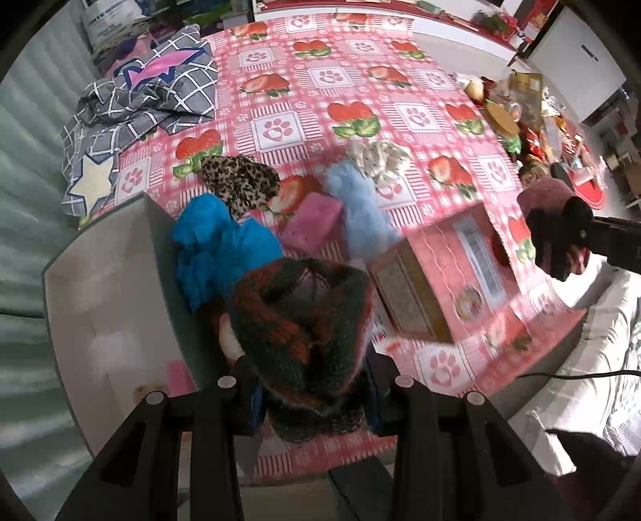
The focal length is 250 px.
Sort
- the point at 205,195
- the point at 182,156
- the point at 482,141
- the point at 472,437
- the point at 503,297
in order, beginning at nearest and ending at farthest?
1. the point at 472,437
2. the point at 503,297
3. the point at 205,195
4. the point at 182,156
5. the point at 482,141

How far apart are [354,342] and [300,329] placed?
0.016 metres

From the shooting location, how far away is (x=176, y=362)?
0.216 m

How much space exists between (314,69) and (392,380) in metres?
0.504

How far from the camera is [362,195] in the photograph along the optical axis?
0.262m

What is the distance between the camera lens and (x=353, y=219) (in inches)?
10.19

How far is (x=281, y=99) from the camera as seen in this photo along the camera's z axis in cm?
32.9

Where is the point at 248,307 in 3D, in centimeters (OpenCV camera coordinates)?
(-2.0, 1.0, 7.2)

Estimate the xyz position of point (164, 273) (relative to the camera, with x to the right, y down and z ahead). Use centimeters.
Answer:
(-13.0, 0.0, 18.4)

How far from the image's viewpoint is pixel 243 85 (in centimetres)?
33.4

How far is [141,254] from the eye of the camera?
0.878 feet

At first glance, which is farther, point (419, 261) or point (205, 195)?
point (205, 195)

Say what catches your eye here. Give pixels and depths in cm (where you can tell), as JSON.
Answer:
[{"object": "grey checked garment", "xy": [148, 96], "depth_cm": 25.4}, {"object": "blue cloth", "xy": [216, 245]}, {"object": "green-and-red knitted sock", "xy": [301, 321], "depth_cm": 7.3}, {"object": "grey-white bin", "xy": [108, 313], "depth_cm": 25.2}, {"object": "pink box", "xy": [445, 273], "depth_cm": 13.3}]

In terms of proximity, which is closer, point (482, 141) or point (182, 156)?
point (182, 156)

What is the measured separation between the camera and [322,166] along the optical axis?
0.307 m

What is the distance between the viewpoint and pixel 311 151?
1.021 feet

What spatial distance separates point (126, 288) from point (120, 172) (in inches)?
8.22

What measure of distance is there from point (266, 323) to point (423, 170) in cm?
34.6
